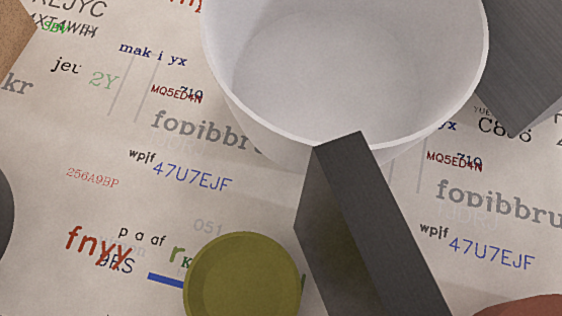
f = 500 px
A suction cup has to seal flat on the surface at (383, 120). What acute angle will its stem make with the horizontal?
approx. 90 degrees

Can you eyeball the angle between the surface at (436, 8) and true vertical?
approx. 9 degrees

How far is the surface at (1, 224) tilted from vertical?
approx. 10 degrees

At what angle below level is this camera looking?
approx. 68 degrees

